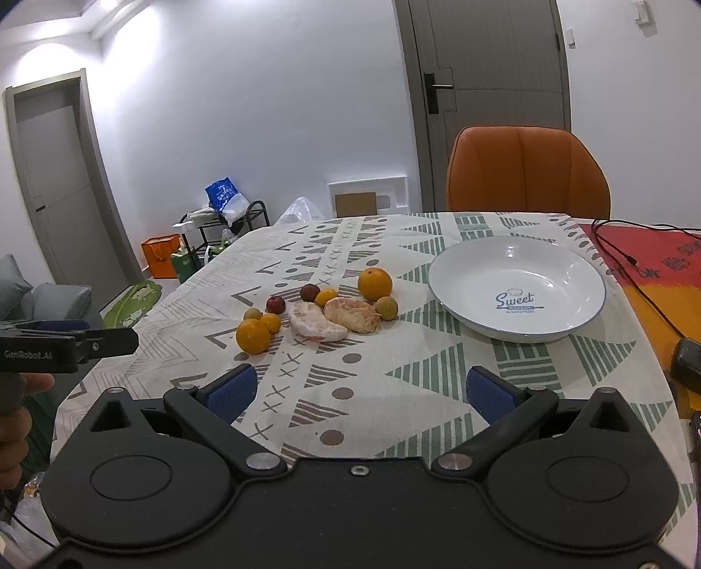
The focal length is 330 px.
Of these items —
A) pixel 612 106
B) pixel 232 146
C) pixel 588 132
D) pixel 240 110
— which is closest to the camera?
pixel 612 106

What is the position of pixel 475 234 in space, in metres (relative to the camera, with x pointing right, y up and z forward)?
(0.185, 0.089, 0.503)

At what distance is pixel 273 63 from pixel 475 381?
200.9 cm

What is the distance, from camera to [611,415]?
6.4cm

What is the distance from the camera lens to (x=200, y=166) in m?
1.947

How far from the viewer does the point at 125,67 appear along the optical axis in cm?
156.8

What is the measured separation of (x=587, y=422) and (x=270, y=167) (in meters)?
2.075

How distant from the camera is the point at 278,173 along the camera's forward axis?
1.888 meters

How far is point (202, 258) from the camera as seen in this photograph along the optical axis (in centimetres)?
224.4

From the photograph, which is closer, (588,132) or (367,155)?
(588,132)

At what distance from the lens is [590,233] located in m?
0.472

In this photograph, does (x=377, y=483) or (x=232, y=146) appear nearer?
(x=377, y=483)

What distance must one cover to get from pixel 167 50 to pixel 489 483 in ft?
8.528

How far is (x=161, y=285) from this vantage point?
2.314 meters

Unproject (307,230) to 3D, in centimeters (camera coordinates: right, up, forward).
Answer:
(-10.7, 11.8, 64.5)

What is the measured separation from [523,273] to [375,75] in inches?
61.67

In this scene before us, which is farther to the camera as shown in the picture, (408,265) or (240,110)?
(240,110)

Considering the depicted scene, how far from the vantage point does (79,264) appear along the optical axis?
73.88 inches

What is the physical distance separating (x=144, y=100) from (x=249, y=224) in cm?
137.3

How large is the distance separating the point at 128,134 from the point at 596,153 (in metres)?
3.089

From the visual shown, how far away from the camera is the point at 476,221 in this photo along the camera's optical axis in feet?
1.839

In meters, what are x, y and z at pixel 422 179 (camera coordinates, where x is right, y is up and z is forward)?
(0.341, 0.611, 1.729)

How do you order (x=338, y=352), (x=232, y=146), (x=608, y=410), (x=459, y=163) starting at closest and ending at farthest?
1. (x=608, y=410)
2. (x=338, y=352)
3. (x=459, y=163)
4. (x=232, y=146)
